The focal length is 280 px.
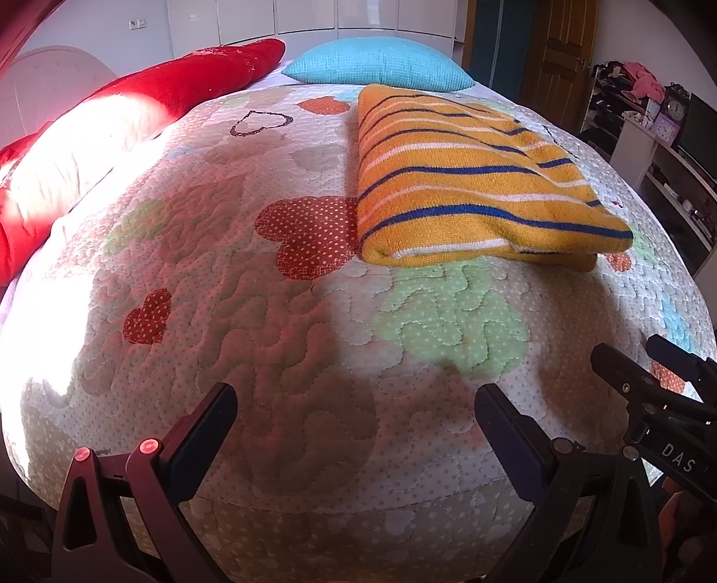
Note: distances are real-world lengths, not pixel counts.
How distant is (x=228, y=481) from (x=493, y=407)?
0.381 ft

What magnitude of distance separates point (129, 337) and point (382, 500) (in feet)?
0.56

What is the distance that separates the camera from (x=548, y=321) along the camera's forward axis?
0.15 meters

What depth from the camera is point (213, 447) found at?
8.0 centimetres

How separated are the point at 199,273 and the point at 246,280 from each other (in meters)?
0.04

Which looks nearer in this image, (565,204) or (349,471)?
(349,471)

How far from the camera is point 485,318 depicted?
5.76 inches

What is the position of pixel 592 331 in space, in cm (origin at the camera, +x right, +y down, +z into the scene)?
(16.1, 2.5, 14.2)

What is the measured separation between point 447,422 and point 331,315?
8.0 cm

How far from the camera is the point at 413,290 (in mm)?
159

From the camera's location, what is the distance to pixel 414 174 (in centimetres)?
16.1

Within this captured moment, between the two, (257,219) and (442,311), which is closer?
(442,311)

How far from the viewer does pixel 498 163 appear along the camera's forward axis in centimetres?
15.4

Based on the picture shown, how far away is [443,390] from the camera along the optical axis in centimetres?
12.3

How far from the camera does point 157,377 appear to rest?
0.12m

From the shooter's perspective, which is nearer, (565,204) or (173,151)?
(565,204)

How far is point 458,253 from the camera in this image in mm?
156

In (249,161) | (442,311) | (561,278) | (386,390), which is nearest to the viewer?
(386,390)

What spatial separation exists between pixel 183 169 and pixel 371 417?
0.35 m

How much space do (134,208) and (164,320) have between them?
0.645 feet

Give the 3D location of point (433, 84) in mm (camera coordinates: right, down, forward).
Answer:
(172, -477, 500)

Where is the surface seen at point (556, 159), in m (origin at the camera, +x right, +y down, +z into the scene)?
(0.164, -0.111, 0.171)

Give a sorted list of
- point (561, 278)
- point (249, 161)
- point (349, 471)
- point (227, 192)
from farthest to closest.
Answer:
point (249, 161) > point (227, 192) > point (561, 278) > point (349, 471)
